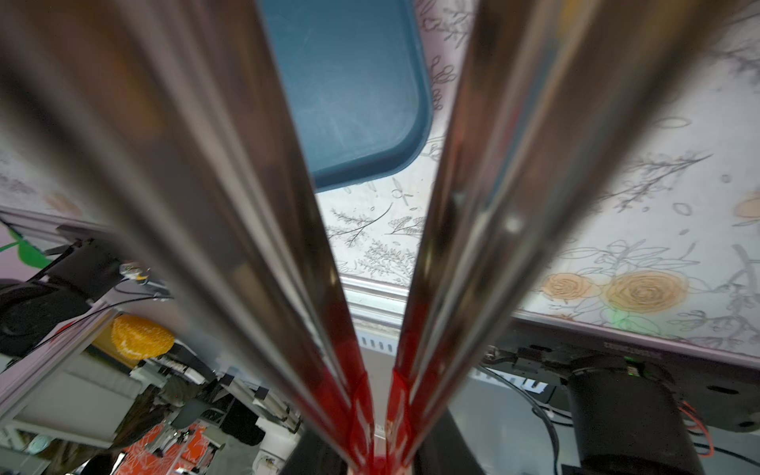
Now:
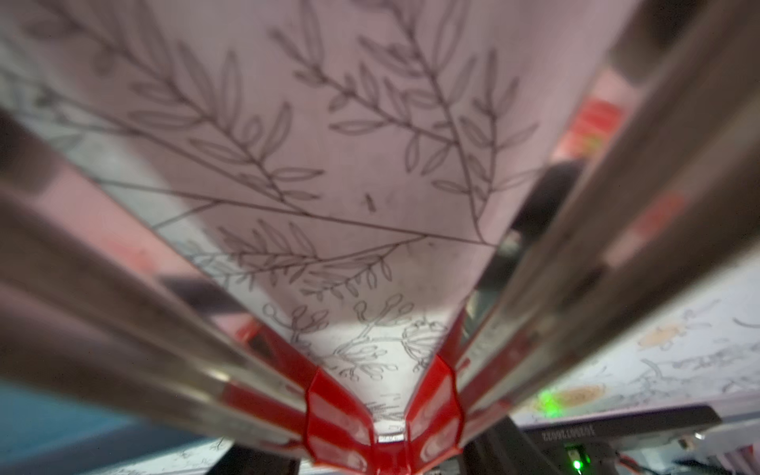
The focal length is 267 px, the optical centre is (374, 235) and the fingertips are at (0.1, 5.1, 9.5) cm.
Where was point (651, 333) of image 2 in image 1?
[749, 197]
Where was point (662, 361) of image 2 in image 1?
[756, 259]
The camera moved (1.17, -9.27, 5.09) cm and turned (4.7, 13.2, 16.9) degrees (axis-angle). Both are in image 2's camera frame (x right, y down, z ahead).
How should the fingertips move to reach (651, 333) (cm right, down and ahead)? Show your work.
Same point in image 1: (749, 197)
Lens distortion: small
With the camera's turn undone = (749, 197) rotated by (-4.7, -13.2, -16.9) degrees = (589, 151)
Disparity in y = 151 - 333 = -182 px
Pixels from centre = 151 - 235 = -84 px
Depth = (focal length * move down - pixels from centre * move ahead) / disparity = (267 * (-9.27) - (-84) * 5.09) / (-182) = (-2475.09 - (-427.56)) / (-182) = -2047.53 / (-182) = 11.3 cm
Right of the camera ≈ 11.8 cm
Down from the camera ≈ 3.9 cm
From the fingertips = (right, down, depth) - fingertips = (11.8, 3.9, 11.3) - (0.1, 5.1, 9.5) = (11.7, -1.2, 1.8) cm
Between the fingers? no
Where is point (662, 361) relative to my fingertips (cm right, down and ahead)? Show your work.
Same point in image 1: (756, 259)
Lens distortion: small
With the camera's turn undone = (756, 259) rotated by (-4.7, -13.2, -16.9) degrees = (608, 194)
Disparity in y = 194 - 361 = -167 px
Pixels from centre = 194 - 235 = -41 px
Depth = (focal length * move down - pixels from centre * move ahead) / disparity = (267 * (-9.27) - (-41) * 5.09) / (-167) = (-2475.09 - (-208.69)) / (-167) = -2266.4 / (-167) = 13.6 cm
Right of the camera ≈ 14.7 cm
Down from the camera ≈ 6.1 cm
From the fingertips = (right, down, depth) - fingertips = (14.7, 6.1, 13.6) - (0.1, 5.1, 9.5) = (14.6, 1.0, 4.1) cm
Between the fingers? no
